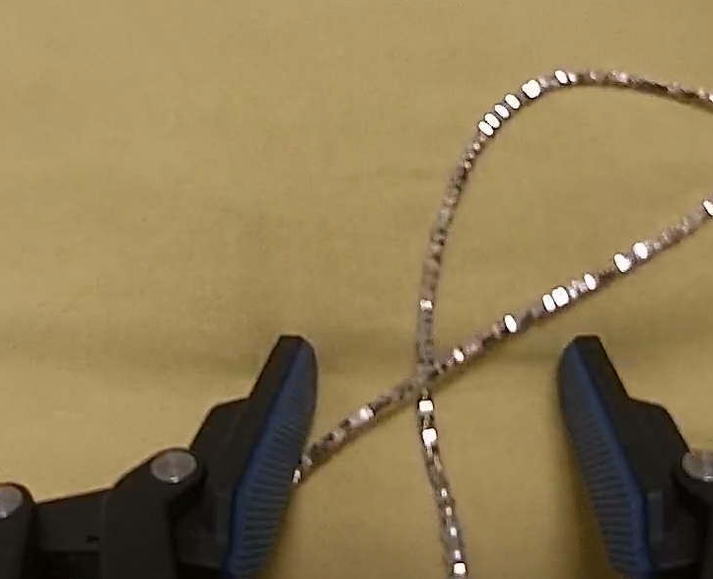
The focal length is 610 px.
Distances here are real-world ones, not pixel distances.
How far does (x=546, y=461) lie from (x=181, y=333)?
0.07 metres

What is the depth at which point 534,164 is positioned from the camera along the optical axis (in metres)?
0.12

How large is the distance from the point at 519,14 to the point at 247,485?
125mm

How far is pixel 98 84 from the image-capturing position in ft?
0.48

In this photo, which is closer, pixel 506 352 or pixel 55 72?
pixel 506 352

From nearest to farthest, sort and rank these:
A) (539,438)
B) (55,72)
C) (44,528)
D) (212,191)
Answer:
1. (44,528)
2. (539,438)
3. (212,191)
4. (55,72)

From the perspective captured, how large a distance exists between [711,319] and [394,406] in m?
0.07

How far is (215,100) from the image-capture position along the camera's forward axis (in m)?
0.14

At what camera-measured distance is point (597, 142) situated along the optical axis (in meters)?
0.12

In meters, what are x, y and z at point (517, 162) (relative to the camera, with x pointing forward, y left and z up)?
(0.123, -0.034, 0.027)

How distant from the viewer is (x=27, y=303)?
127 millimetres

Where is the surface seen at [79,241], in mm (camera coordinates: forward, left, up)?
(130, 65, 9)

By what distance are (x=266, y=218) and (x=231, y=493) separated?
0.207ft

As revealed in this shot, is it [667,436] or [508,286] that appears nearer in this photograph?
[667,436]

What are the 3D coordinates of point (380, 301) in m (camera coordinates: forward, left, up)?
(0.117, -0.005, -0.002)

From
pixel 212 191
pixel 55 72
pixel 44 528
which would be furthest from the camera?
pixel 55 72

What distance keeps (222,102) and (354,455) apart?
8.6cm

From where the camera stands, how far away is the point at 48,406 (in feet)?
0.39

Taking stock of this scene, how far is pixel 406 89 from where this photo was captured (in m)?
0.13

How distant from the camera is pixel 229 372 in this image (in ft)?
0.38

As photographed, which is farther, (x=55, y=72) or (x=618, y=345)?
(x=55, y=72)

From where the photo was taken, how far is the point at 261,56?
14.2cm

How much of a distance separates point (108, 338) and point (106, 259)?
18 millimetres
